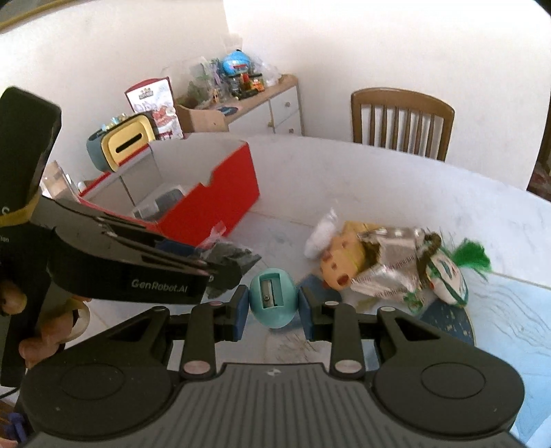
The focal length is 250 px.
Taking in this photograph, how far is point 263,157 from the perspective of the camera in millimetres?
581

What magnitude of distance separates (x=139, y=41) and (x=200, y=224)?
0.875 meters

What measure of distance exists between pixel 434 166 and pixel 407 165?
2.52 inches

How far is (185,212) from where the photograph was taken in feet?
1.013

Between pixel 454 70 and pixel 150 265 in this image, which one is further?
pixel 454 70

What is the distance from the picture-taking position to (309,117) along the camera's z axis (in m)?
1.232

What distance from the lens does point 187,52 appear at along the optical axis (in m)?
0.888

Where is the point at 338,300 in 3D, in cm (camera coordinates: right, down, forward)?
(7.7, 8.2, 28.9)

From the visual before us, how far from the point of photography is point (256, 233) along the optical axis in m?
0.397

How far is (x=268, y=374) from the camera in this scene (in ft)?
0.178

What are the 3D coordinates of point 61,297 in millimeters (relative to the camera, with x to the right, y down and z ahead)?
(-122, 39, 108)

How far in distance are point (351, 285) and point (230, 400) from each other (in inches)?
9.60

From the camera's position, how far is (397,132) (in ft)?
3.200

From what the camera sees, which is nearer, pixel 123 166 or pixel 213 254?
pixel 213 254

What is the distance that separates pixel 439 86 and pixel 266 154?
2.879 ft

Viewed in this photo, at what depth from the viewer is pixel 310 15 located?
85.1 centimetres

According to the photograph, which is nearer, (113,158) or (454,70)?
(113,158)

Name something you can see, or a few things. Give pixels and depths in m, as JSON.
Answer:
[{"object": "teal egg-shaped pencil sharpener", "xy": [273, 298], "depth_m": 0.135}]
